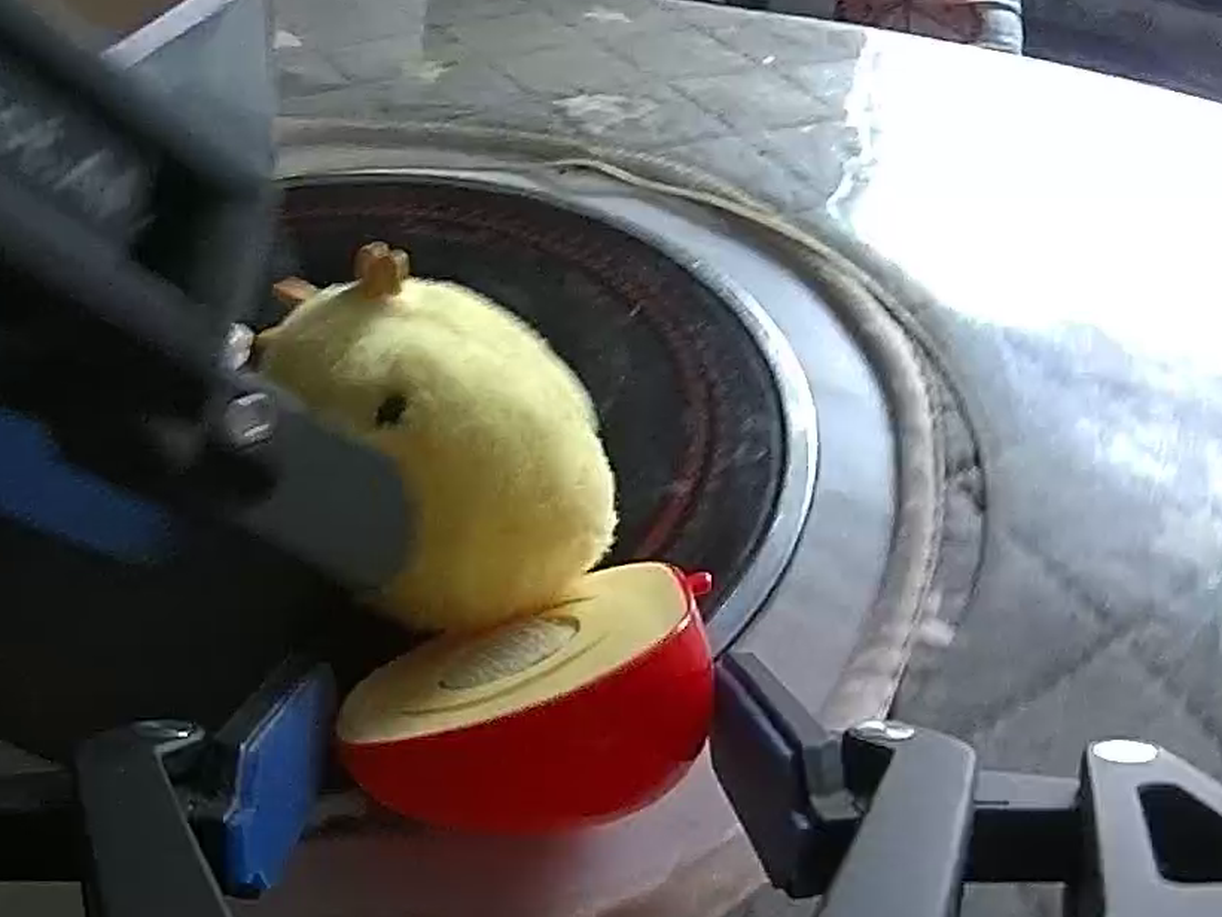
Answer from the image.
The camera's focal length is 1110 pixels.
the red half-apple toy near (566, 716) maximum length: 4.4 centimeters
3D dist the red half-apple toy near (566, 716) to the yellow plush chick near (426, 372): 5.7 centimeters
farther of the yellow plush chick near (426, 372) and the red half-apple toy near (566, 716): the yellow plush chick
